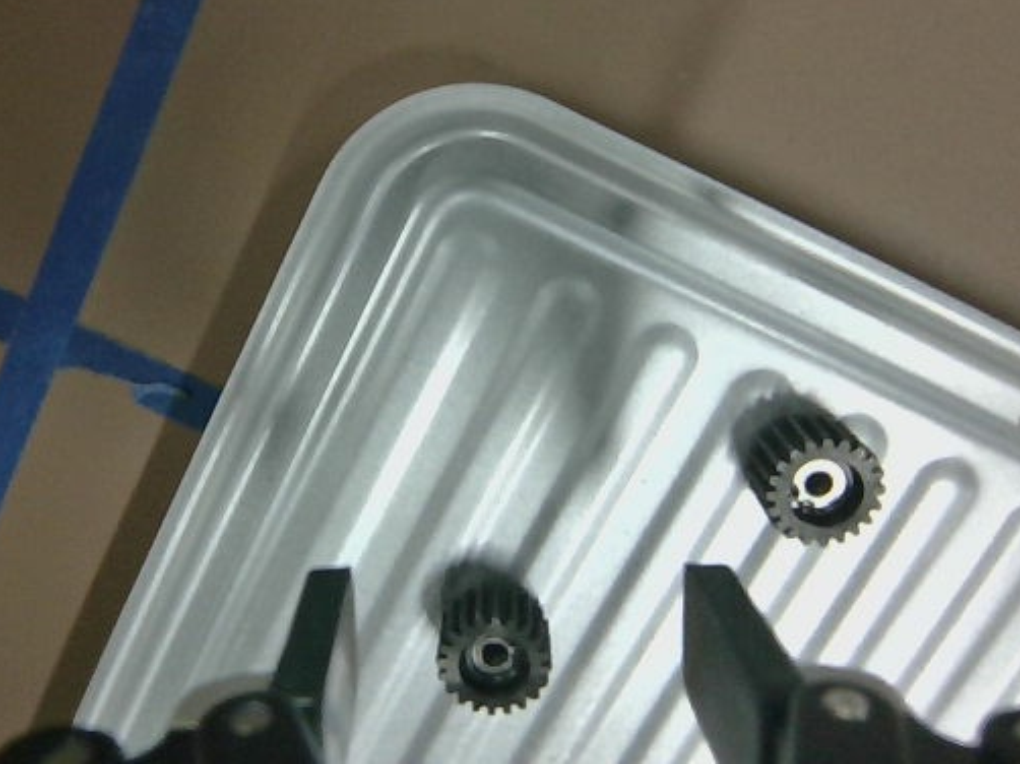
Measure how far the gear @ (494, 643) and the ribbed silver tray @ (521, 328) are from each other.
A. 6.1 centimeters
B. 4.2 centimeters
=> A
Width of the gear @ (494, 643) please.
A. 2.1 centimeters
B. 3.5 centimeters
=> A
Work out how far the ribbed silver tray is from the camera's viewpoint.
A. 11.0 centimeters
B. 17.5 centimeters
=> B
